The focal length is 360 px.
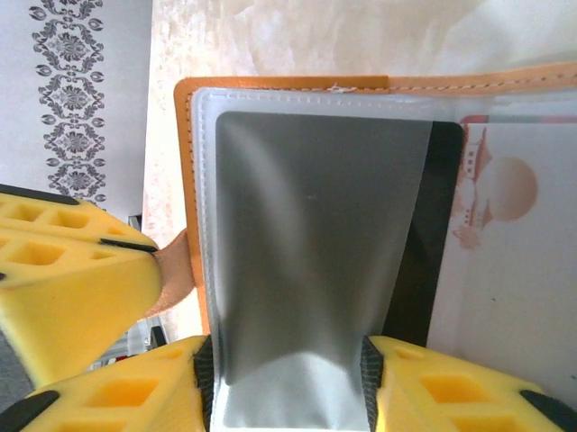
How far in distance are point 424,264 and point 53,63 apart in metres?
0.48

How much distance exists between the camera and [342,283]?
0.10 m

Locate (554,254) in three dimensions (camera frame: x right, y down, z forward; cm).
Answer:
(5.3, 0.7, 7.0)

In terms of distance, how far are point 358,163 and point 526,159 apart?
3.5cm

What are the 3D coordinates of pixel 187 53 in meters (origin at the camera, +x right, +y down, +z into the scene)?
(-0.075, -0.123, 0.261)

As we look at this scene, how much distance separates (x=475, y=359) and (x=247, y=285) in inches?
2.36

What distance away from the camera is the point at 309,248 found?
0.304ft

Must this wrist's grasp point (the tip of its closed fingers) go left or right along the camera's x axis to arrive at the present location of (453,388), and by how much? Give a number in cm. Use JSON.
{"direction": "right", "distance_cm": 3.2}

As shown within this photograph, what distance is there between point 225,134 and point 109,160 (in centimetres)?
48.9

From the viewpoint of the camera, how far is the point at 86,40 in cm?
41.3

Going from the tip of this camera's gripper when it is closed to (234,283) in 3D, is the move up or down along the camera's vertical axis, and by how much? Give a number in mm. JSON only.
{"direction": "up", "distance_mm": 18}

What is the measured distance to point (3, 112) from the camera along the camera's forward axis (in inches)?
16.27

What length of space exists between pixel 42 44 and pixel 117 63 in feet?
0.25

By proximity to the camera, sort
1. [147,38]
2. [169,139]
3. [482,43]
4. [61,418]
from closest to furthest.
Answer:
[61,418] < [482,43] < [169,139] < [147,38]

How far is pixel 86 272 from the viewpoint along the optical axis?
0.285 feet

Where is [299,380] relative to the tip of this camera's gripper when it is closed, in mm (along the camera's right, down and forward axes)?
(3, 12, 11)

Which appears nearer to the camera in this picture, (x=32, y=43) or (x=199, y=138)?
(x=199, y=138)

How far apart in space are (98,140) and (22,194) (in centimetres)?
42.1

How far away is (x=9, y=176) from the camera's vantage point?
453 millimetres

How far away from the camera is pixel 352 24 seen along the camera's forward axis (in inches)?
4.59

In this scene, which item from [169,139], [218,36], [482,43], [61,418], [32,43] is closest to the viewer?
[61,418]

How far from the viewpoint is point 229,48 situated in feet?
0.65

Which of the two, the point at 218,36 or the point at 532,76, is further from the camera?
the point at 218,36

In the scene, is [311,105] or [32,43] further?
[32,43]

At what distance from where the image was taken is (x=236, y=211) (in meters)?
0.09

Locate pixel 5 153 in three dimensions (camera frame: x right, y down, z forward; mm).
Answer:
(-353, -83, 438)

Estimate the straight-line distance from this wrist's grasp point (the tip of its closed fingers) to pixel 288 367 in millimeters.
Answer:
13
